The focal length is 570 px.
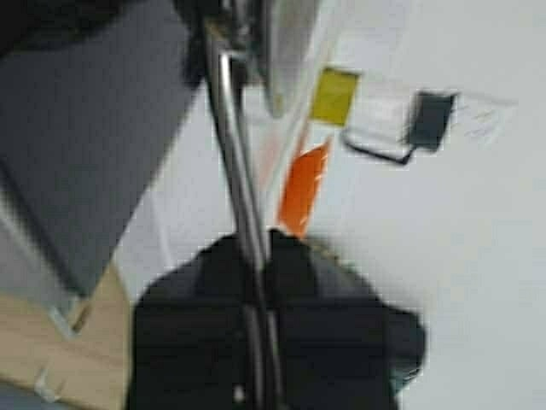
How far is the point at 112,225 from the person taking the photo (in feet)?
0.71

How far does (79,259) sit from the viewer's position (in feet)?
0.65

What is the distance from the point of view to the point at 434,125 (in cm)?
74.7

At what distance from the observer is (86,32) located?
16.2cm

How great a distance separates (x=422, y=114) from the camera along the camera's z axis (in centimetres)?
75.0
